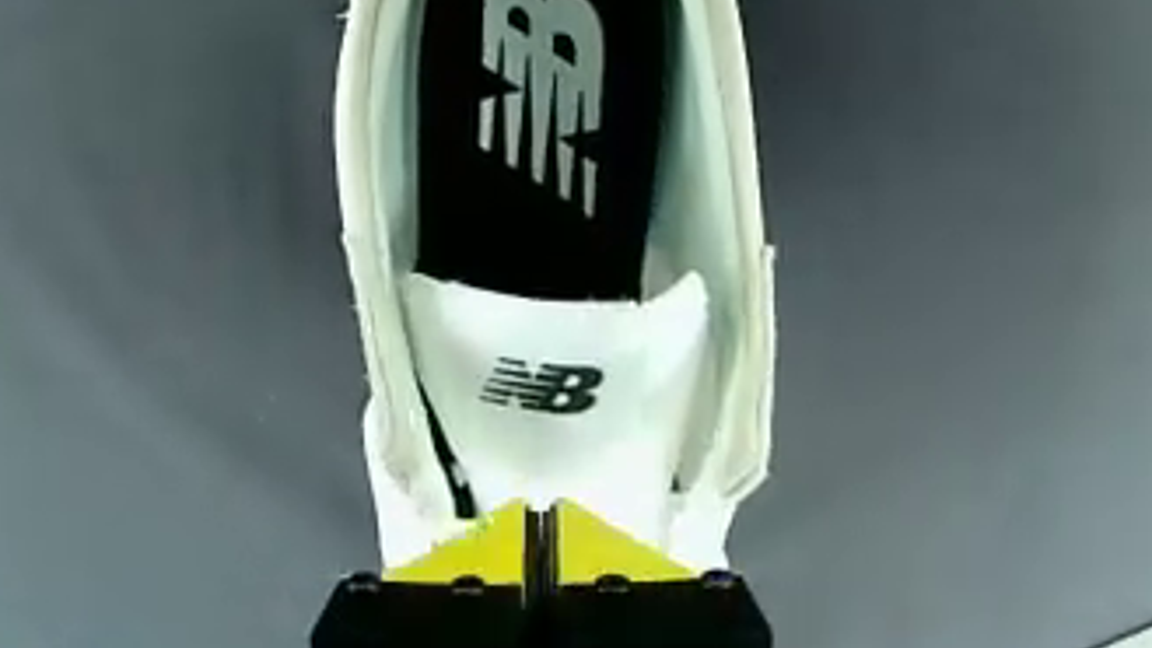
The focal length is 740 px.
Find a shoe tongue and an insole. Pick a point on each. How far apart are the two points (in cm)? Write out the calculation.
Shoe tongue: at (561, 397), depth ≈ 12.6 cm
Insole: at (544, 8), depth ≈ 16.6 cm
Difference across the image ≈ 8.0 cm
Depth difference = 16.6 − 12.6 = 4.0 cm
Straight-line distance = √(difference across the image² + depth difference²) = √(8.0² + 4.0²) = 8.9 cm
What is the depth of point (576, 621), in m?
0.074
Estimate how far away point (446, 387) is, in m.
0.133
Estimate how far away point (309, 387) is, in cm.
23.2
